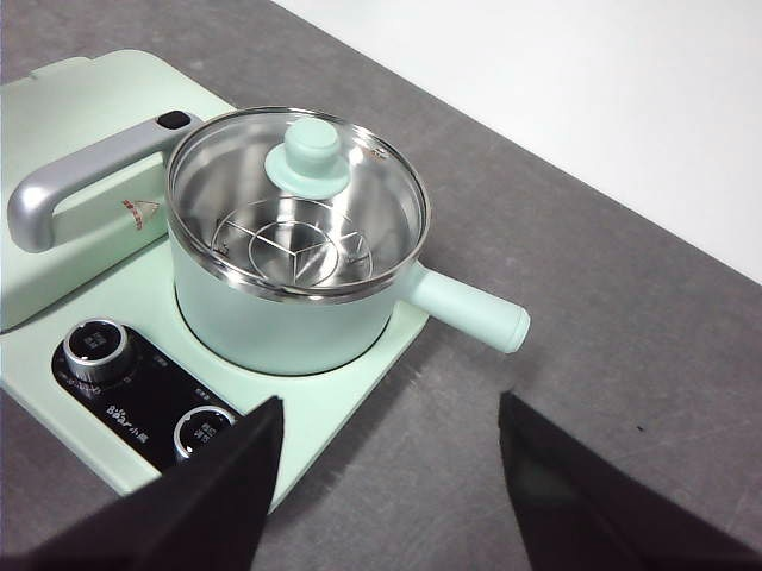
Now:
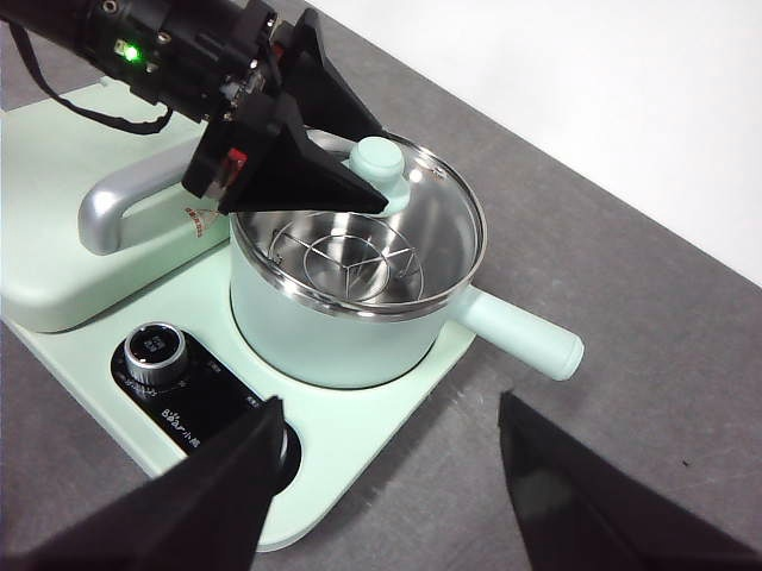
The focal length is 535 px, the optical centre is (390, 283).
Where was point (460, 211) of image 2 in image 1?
[403, 190]
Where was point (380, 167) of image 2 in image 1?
[315, 148]
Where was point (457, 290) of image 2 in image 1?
[403, 269]
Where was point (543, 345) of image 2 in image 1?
[491, 319]
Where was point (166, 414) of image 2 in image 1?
[111, 411]
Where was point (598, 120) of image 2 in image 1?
[546, 98]
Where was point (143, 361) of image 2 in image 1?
[84, 358]
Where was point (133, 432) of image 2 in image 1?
[78, 431]
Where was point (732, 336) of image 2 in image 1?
[683, 303]
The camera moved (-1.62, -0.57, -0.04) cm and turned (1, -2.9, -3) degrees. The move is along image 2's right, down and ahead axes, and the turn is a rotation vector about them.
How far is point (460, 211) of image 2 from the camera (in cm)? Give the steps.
In image 1: (403, 190)
Lens distortion: small
Corrected for the turn = (403, 190) rotated by (-1, 2.9, 3) degrees = (435, 201)
Disparity in x = 435 - 460 = -25 px
Pixels from centre = 435 - 390 = 45 px
Depth = (focal length * move right - pixels from centre * move ahead) / disparity = (535 * (-1.62) - 45 * (-0.04)) / (-25) = (-866.7 - (-1.8)) / (-25) = -864.9 / (-25) = 34.6 cm
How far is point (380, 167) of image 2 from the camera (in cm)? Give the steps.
In image 1: (315, 148)
Lens distortion: small
Corrected for the turn = (315, 148) rotated by (-1, 2.9, 3) degrees = (350, 156)
Disparity in x = 350 - 380 = -30 px
Pixels from centre = 350 - 390 = -40 px
Depth = (focal length * move right - pixels from centre * move ahead) / disparity = (535 * (-1.62) - (-40) * (-0.04)) / (-30) = (-866.7 - 1.6) / (-30) = -868.3 / (-30) = 28.9 cm
